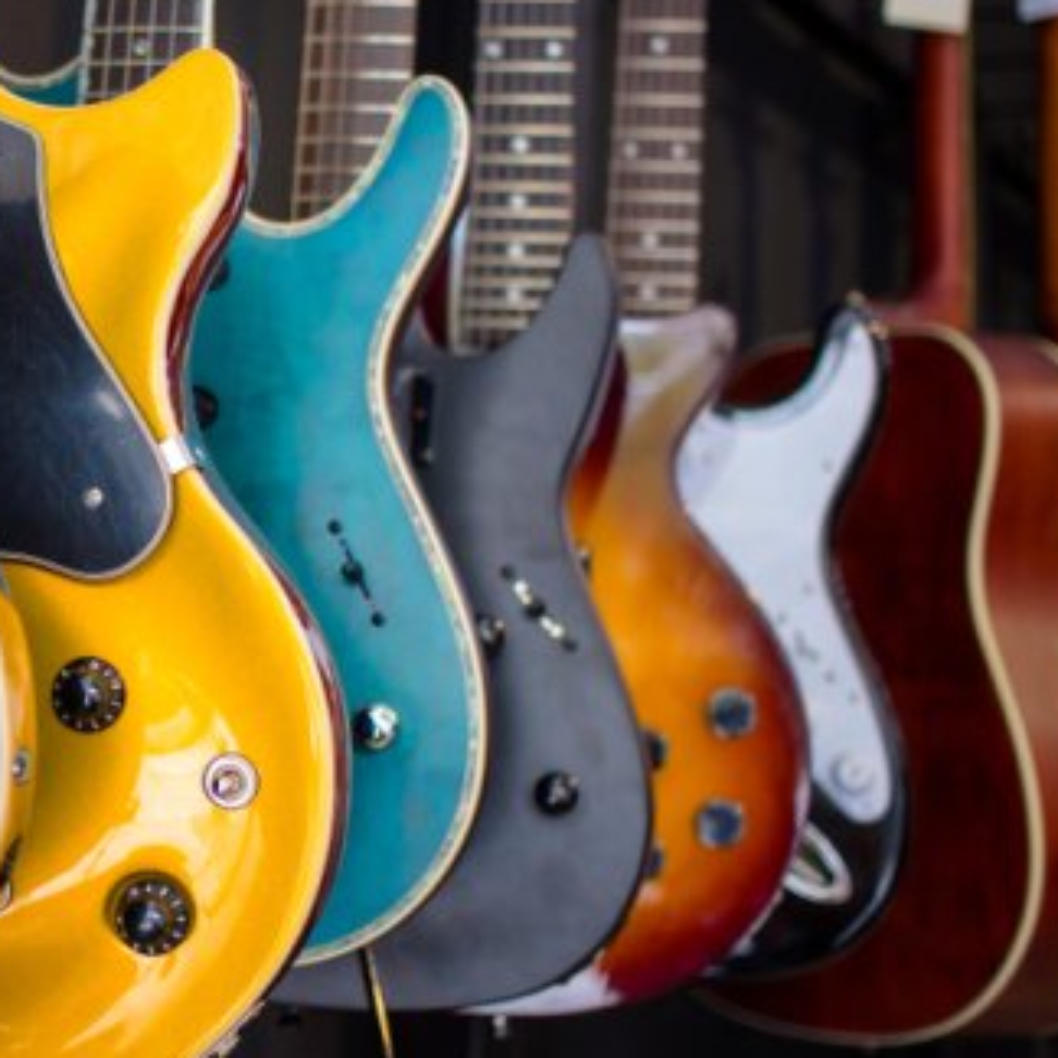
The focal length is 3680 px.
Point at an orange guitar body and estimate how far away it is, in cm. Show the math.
Pixel: (684, 680)
Endpoints: (657, 321), (703, 968)
Size in the image = √((703 - 657)² + (968 - 321)²) = 649 px
Real size ≈ 32.6 cm
Depth = focal length · real size / size in the image = 3680 · 32.6 / 649 = 184.9 cm
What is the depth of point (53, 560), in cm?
144.8
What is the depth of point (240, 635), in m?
1.43
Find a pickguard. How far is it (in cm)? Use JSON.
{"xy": [44, 390], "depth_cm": 146.8}
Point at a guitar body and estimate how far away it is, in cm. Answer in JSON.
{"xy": [132, 592], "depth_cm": 144.2}
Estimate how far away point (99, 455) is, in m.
1.46
